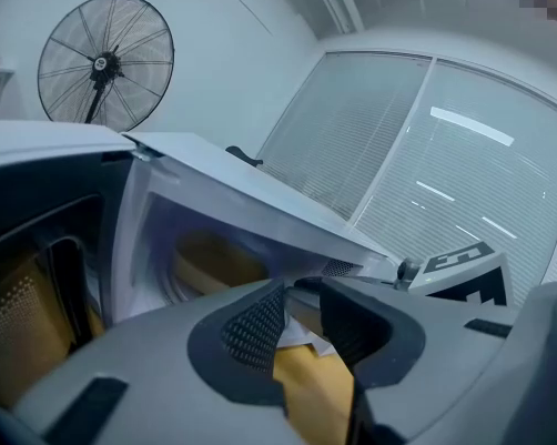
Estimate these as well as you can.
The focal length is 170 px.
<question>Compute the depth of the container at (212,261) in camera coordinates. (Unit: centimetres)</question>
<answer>26.9 cm</answer>
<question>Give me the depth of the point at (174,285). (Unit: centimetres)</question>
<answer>24.2 cm</answer>
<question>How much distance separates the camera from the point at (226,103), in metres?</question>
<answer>1.162 m</answer>
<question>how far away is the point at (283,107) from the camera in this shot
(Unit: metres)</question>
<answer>1.366 m</answer>
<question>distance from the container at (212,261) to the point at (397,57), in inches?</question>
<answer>67.4 in</answer>
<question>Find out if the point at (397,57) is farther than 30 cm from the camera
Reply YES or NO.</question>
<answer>YES</answer>
